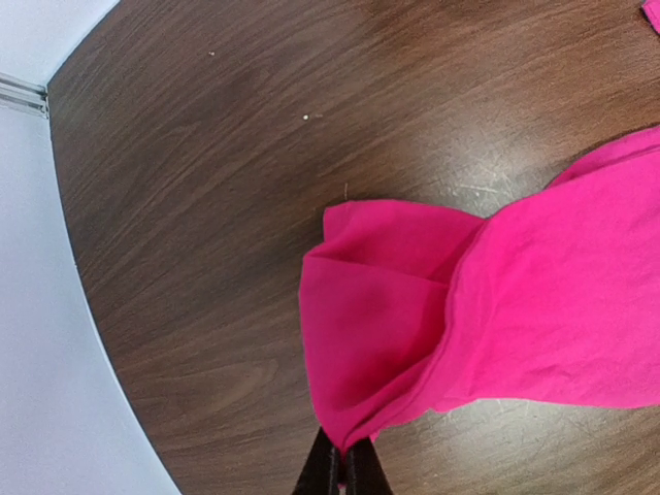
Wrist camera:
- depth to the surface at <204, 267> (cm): 24.3
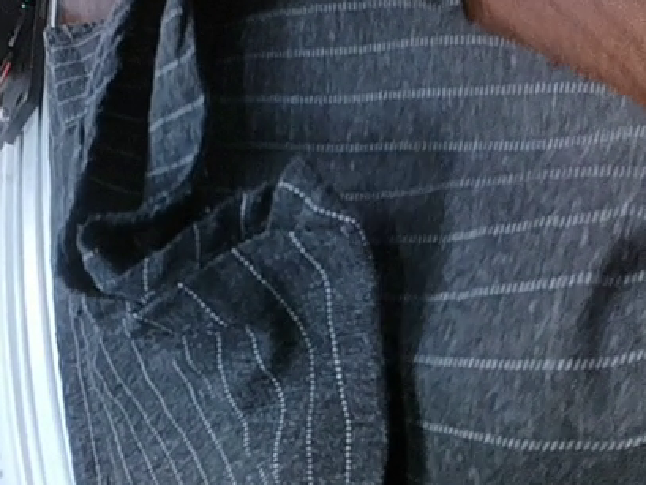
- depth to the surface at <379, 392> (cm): 9.7
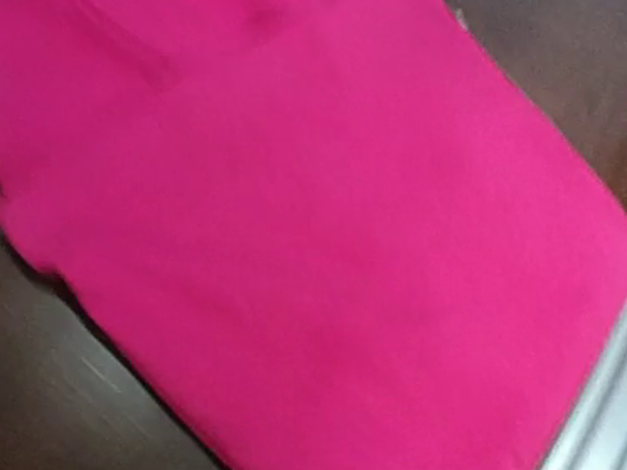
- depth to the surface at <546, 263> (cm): 25.1
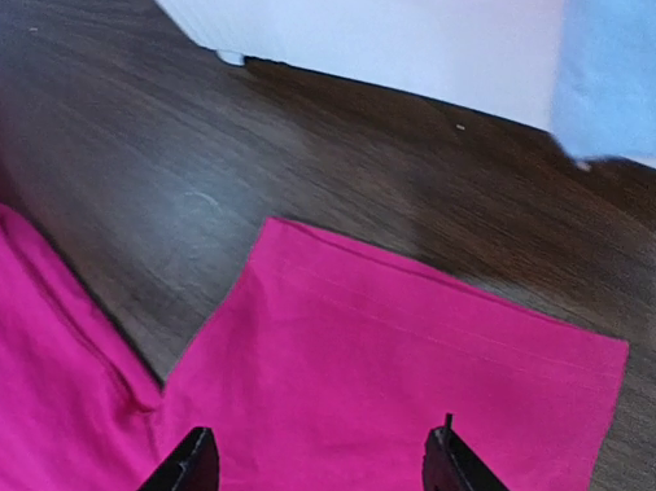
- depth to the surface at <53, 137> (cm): 23.4
